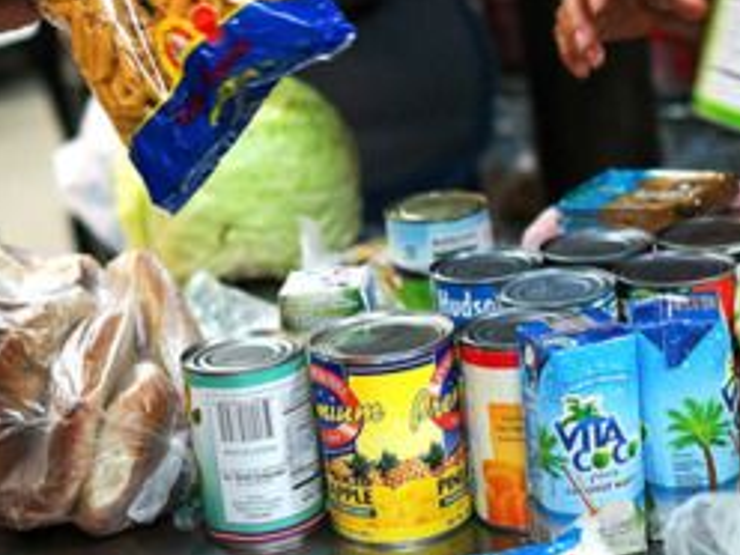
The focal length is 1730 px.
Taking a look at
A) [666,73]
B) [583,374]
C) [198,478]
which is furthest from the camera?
[666,73]

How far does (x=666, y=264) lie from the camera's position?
1.32 metres

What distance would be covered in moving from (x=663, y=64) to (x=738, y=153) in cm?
29

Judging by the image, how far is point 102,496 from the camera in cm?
138

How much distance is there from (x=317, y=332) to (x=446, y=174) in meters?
1.44

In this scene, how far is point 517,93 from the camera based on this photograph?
12.6 feet

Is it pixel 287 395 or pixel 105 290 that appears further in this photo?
pixel 105 290

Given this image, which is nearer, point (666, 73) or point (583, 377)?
point (583, 377)

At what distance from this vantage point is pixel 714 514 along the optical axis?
1136 millimetres

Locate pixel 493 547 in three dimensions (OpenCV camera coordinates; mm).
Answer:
(89, 194, 1262)

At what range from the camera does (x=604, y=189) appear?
1.64 metres

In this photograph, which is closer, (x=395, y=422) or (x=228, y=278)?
(x=395, y=422)

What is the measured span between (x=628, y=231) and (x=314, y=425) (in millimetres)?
338

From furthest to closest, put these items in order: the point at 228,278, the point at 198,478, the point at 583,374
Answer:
the point at 228,278, the point at 198,478, the point at 583,374

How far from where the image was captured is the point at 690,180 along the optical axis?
1627mm

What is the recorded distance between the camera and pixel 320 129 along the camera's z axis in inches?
84.8

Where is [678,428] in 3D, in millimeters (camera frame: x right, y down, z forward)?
(213, 104, 1214)

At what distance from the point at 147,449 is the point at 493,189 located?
2.41 m

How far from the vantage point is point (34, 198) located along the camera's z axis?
6.25 meters

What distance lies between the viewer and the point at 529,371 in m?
1.19

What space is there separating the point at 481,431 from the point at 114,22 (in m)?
0.41

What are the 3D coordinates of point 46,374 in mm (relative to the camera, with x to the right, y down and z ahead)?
(-268, 80, 1426)

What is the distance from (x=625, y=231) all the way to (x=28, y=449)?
528 mm
